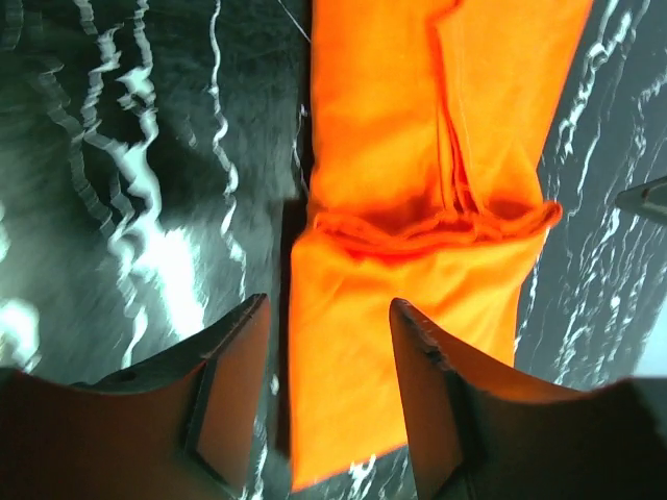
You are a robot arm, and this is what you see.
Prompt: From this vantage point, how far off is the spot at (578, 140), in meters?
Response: Approximately 0.329 m.

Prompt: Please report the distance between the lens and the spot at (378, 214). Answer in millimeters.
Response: Approximately 221 mm.

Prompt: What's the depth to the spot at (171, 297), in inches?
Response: Approximately 7.5 in.

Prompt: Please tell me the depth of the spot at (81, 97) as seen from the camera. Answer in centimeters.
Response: Approximately 14.5 cm.

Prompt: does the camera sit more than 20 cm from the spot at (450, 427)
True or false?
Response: False.

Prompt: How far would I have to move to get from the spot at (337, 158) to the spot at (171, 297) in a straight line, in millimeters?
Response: Approximately 103 mm.

